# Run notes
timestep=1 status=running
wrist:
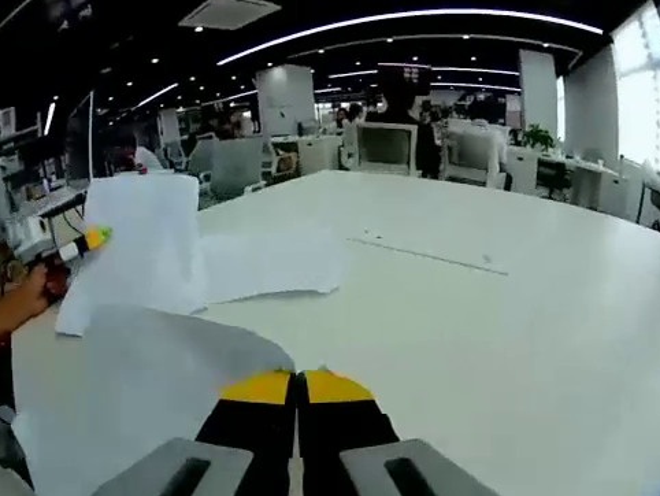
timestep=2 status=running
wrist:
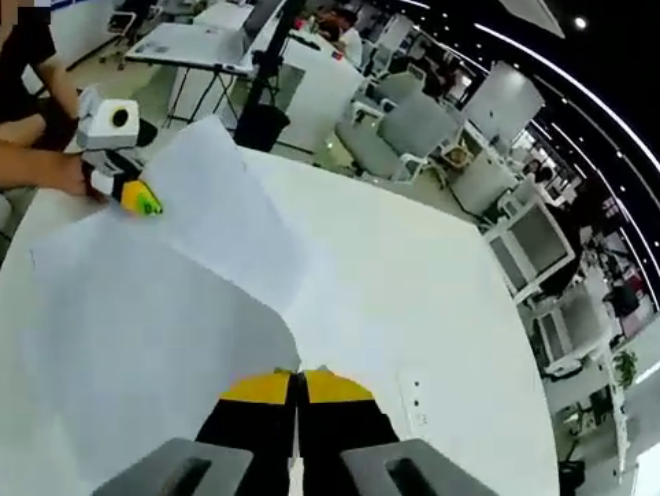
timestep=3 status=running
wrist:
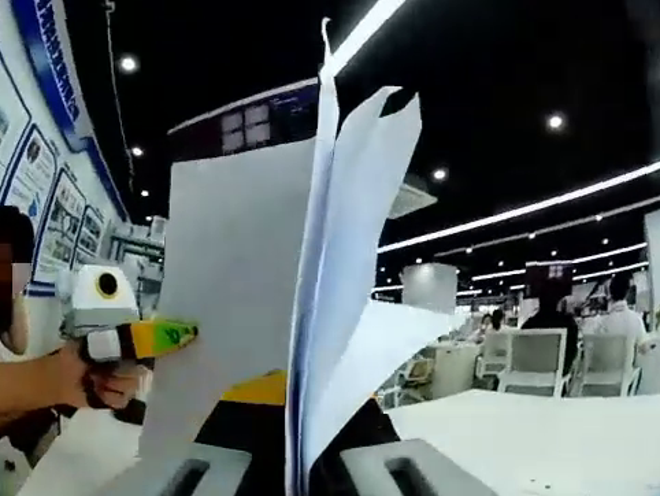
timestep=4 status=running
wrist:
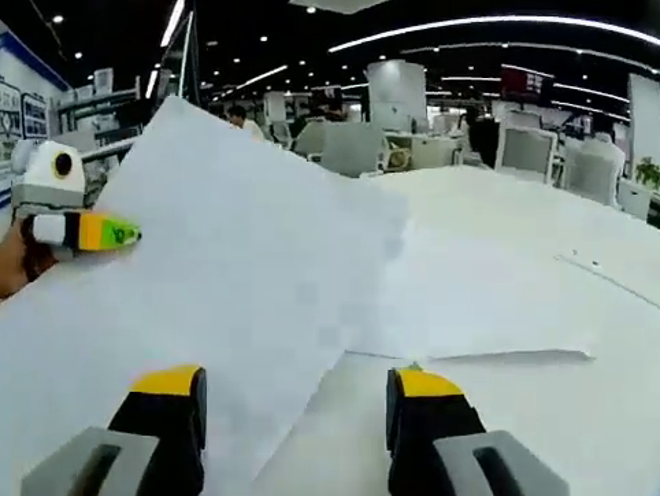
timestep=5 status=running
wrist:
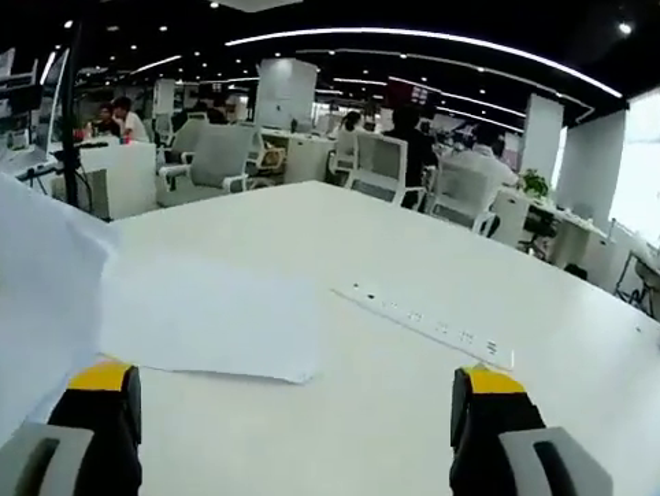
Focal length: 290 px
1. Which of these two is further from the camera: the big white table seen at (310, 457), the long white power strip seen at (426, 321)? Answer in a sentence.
Between the big white table seen at (310, 457) and the long white power strip seen at (426, 321), the more distant from the lens is the long white power strip.
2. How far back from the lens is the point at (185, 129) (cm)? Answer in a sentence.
In camera coordinates, the point at (185, 129) has a depth of 258.2 centimetres.
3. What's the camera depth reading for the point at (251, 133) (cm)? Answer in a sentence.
In this image, the depth of the point at (251, 133) is roughly 188.4 centimetres.
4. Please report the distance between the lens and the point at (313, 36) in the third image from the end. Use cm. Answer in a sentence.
The depth of the point at (313, 36) in the third image from the end is 182.7 centimetres.
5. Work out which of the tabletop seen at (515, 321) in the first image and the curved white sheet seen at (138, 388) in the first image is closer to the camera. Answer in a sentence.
Weighing the tabletop seen at (515, 321) in the first image against the curved white sheet seen at (138, 388) in the first image for camera distance, the nearer is the curved white sheet.
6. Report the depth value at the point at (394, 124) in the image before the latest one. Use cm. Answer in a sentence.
The range from the camera to the point at (394, 124) in the image before the latest one is 511.9 centimetres.
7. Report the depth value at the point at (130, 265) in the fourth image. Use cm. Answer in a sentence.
The point at (130, 265) in the fourth image has a depth from the camera of 16.1 centimetres.
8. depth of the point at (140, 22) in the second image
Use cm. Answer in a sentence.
The z-distance from the camera to the point at (140, 22) in the second image is 157.2 centimetres.
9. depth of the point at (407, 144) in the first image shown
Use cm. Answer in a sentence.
The distance between the lens and the point at (407, 144) in the first image shown is 179.1 centimetres.
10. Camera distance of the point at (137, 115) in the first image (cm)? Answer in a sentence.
The distance between the lens and the point at (137, 115) in the first image is 456.0 centimetres.
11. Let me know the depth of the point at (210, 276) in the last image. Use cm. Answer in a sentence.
The point at (210, 276) in the last image sits 39.4 centimetres from the camera.
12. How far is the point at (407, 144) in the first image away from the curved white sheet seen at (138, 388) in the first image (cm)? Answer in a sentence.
The curved white sheet seen at (138, 388) in the first image lies at a distance from the point at (407, 144) in the first image of about 191.7 centimetres.
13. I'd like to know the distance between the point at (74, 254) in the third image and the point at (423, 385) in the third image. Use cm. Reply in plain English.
Straight-line distance, the point at (74, 254) in the third image to the point at (423, 385) in the third image: 460.7 centimetres.
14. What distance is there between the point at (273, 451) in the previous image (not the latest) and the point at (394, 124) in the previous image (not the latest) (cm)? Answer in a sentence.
The distance from the point at (273, 451) in the previous image (not the latest) to the point at (394, 124) in the previous image (not the latest) is 574.3 centimetres.
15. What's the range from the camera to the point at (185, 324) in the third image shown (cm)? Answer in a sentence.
Measured from the camera, the point at (185, 324) in the third image shown is 17.5 centimetres away.
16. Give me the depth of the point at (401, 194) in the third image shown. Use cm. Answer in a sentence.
The camera is separated from the point at (401, 194) in the third image shown by 335.3 centimetres.
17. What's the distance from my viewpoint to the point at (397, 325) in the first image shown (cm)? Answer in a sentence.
The point at (397, 325) in the first image shown has a depth from the camera of 30.2 centimetres.
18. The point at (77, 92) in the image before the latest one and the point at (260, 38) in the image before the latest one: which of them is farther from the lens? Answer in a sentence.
Between the point at (260, 38) in the image before the latest one and the point at (77, 92) in the image before the latest one, the one that lies farther from the camera is the point at (260, 38) in the image before the latest one.
